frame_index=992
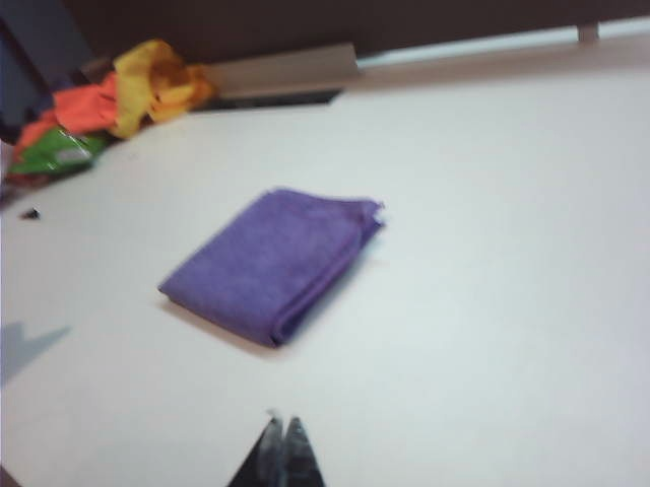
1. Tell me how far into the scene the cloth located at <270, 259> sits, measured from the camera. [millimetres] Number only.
399
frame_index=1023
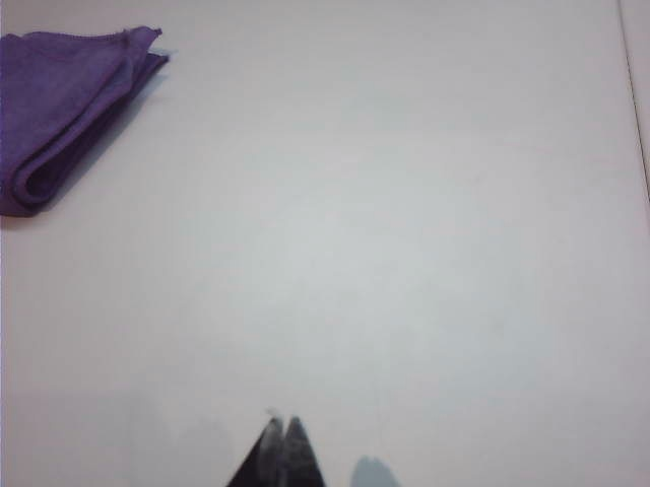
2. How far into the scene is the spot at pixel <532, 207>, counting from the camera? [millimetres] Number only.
185
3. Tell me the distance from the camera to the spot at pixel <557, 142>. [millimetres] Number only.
202
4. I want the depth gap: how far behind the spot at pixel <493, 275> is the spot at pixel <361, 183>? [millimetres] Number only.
45
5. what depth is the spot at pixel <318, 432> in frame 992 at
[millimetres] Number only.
268
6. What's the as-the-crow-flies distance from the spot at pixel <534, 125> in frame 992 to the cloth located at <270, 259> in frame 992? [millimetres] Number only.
294
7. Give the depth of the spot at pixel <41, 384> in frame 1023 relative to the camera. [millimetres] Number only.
185
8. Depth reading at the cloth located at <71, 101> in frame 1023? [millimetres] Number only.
279
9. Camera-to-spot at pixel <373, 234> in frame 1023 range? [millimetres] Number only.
194
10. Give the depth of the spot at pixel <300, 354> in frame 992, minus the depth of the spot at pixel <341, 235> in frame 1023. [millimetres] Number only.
123
